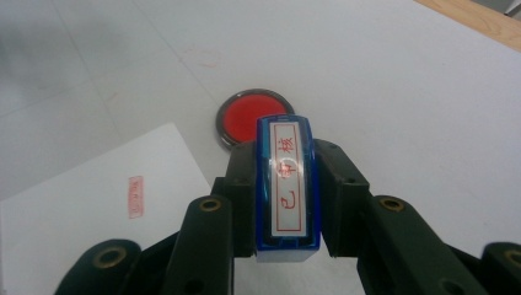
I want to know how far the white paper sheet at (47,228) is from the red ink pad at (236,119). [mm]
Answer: 166 mm.
